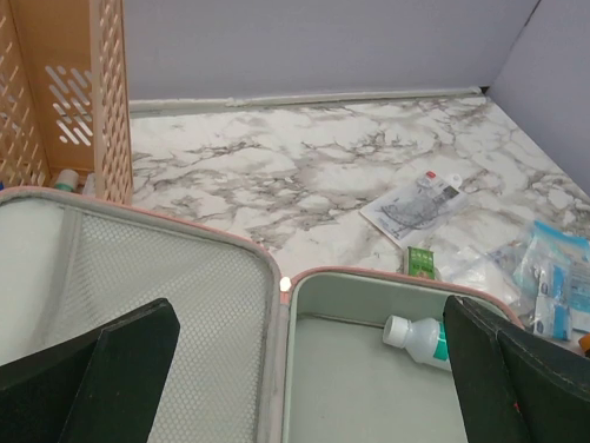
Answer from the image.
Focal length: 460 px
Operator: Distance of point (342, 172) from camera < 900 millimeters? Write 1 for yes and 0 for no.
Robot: 1
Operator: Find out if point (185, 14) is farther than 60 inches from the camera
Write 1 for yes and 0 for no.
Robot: 0
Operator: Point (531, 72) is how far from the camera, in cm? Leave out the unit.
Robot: 85.9
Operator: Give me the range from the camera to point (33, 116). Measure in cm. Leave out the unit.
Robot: 44.5
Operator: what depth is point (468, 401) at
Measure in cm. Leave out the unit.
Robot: 12.1
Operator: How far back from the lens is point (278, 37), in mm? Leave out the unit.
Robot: 670
